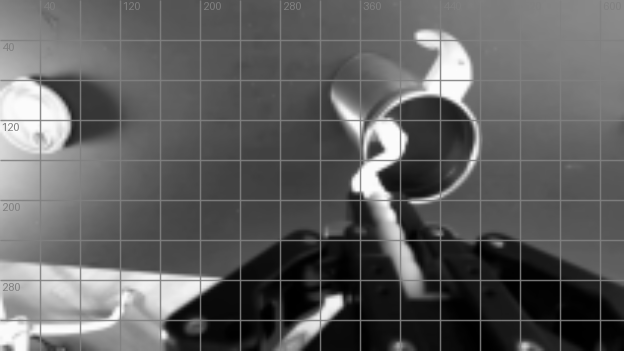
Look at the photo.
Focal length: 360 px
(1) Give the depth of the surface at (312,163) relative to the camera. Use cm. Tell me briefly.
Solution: The depth of the surface at (312,163) is 51.4 cm.
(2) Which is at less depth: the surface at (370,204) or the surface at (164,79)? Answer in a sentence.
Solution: In the comparison between the surface at (370,204) and the surface at (164,79), the closer to the camera is the surface at (370,204).
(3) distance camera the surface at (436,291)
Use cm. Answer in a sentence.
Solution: Seen from the camera, the surface at (436,291) lies at a depth of 10.5 cm.
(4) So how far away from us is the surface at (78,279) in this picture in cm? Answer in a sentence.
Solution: Relative to the camera, the surface at (78,279) sits at a depth of 145.9 cm.
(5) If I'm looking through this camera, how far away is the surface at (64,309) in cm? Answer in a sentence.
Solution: From the viewpoint of this photo, the surface at (64,309) is 151.5 cm away.
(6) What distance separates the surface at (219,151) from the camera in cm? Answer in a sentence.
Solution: The distance from the camera to the surface at (219,151) is 50.2 cm.
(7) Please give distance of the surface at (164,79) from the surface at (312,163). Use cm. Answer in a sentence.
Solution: The Euclidean distance from the surface at (164,79) to the surface at (312,163) measures 22.4 cm.
